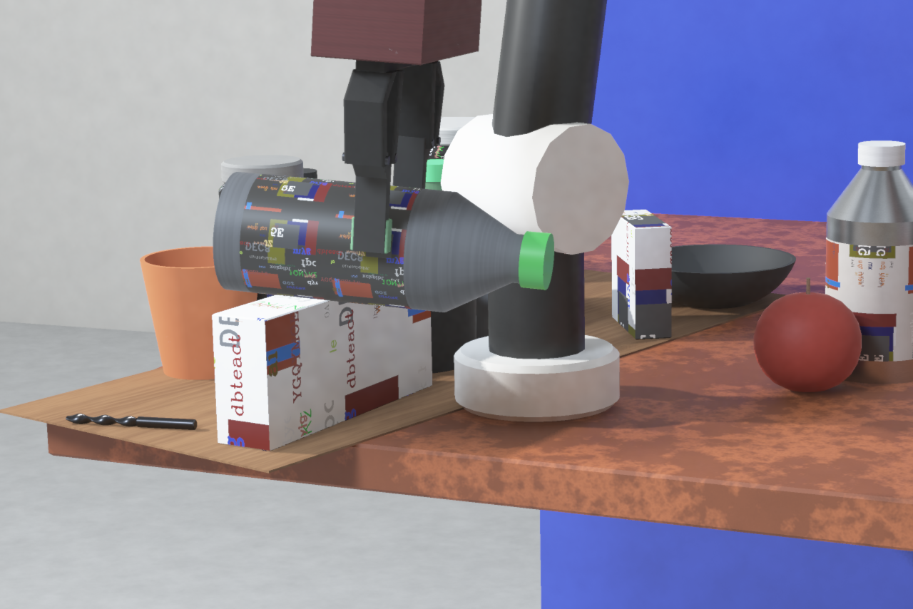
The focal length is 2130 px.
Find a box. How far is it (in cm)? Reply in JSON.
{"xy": [642, 275], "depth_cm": 150.6}
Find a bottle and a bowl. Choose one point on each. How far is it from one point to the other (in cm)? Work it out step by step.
Bottle: at (876, 261), depth ~ 136.4 cm
Bowl: at (726, 284), depth ~ 158.0 cm
Difference in the image plane ~ 7.0 cm
Depth difference = 158.0 - 136.4 = 21.6 cm
Straight-line distance = sqrt(difference in the image plane**2 + depth difference**2) = sqrt(7.0**2 + 21.6**2) = 22.7 cm
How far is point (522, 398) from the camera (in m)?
1.29
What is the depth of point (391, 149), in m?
1.09
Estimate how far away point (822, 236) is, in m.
1.92
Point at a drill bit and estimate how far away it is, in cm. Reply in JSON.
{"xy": [136, 421], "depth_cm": 130.3}
